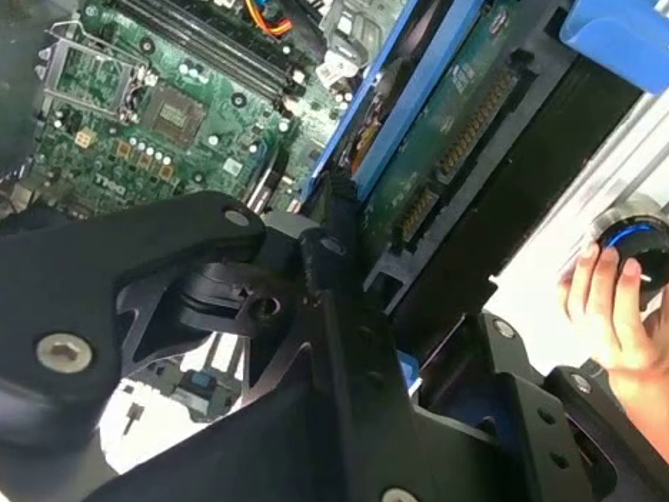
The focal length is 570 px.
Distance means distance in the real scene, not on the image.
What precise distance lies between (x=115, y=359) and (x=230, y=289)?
0.037m

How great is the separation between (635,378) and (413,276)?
48.4cm

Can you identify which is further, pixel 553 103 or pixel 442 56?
pixel 442 56

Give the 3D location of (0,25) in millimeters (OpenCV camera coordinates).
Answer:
(-204, -138, 353)

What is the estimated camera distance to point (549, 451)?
0.273ft

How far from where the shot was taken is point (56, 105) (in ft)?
1.458

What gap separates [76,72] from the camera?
42.8 centimetres

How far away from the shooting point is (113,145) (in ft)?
1.506

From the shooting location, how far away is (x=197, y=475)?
0.210 ft

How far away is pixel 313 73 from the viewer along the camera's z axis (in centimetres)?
41.6

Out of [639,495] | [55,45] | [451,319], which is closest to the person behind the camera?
[639,495]

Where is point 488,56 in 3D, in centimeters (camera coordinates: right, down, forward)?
(2.9, -3.7, 10.8)

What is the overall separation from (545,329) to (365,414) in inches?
20.39

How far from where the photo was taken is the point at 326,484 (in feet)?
0.217

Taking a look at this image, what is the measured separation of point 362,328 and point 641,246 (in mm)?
424

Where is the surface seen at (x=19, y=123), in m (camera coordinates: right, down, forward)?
(-0.238, -0.096, 0.433)

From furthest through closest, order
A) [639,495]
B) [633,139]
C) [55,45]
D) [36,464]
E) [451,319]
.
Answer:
1. [633,139]
2. [55,45]
3. [451,319]
4. [639,495]
5. [36,464]

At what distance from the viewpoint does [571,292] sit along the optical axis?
18.93 inches

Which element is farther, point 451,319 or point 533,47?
point 451,319

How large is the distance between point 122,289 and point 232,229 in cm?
2.7

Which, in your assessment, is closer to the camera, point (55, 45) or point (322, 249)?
point (322, 249)

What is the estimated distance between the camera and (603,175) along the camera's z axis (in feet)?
1.522

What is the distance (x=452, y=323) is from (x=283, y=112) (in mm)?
342
